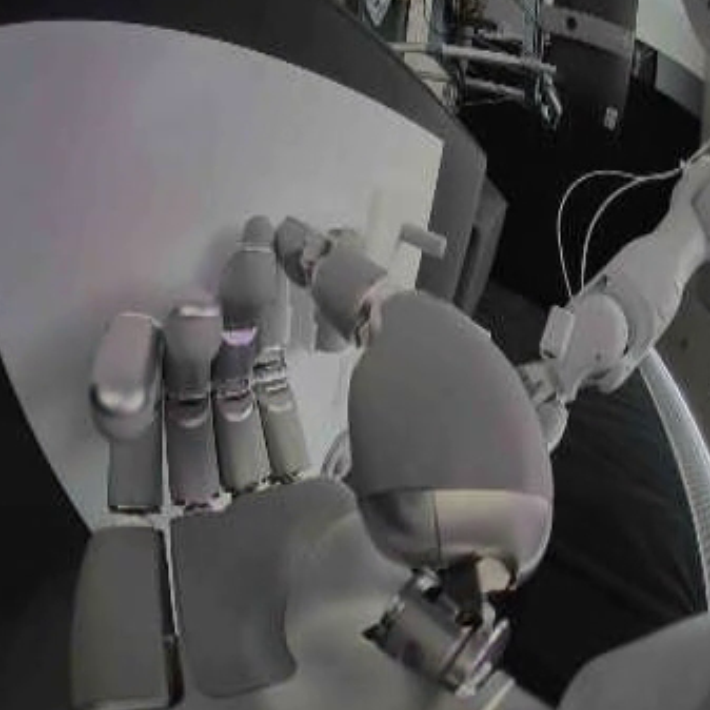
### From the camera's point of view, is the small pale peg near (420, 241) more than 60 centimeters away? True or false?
False.

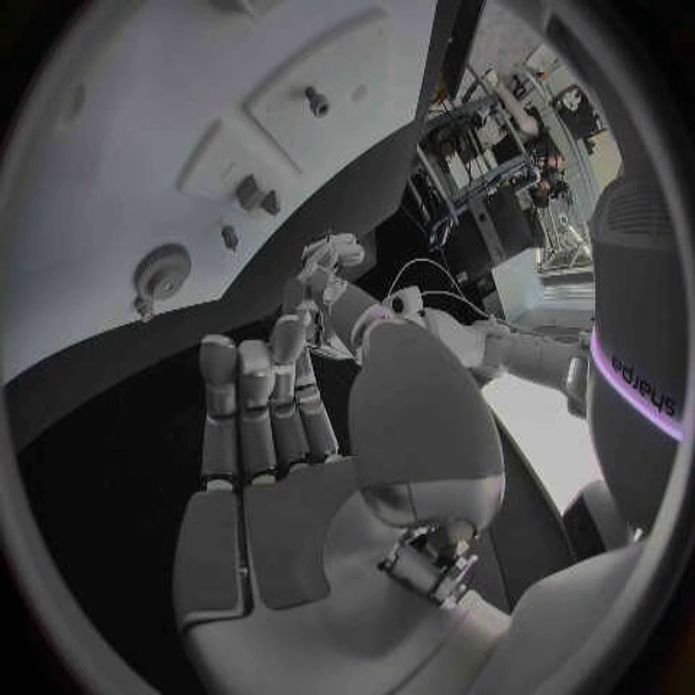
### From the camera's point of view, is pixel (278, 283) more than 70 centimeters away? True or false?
False.

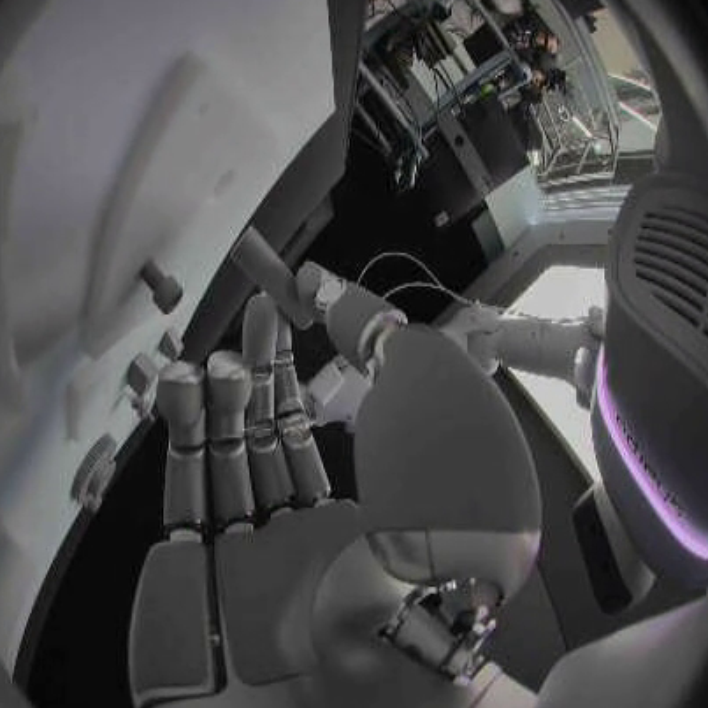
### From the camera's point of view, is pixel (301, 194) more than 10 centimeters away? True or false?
True.

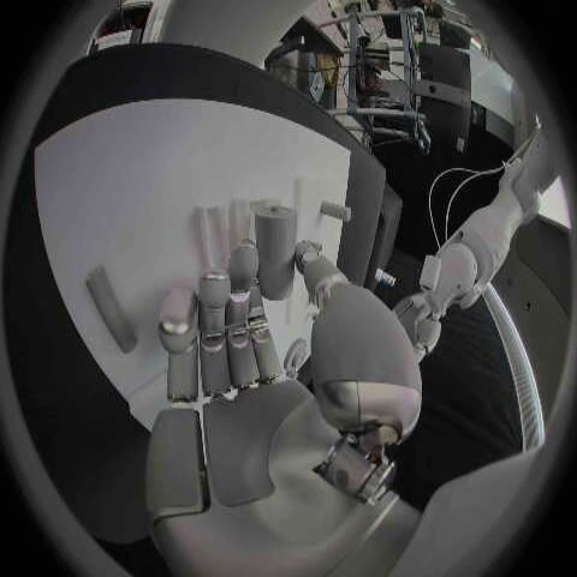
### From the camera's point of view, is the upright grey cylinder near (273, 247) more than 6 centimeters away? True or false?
True.

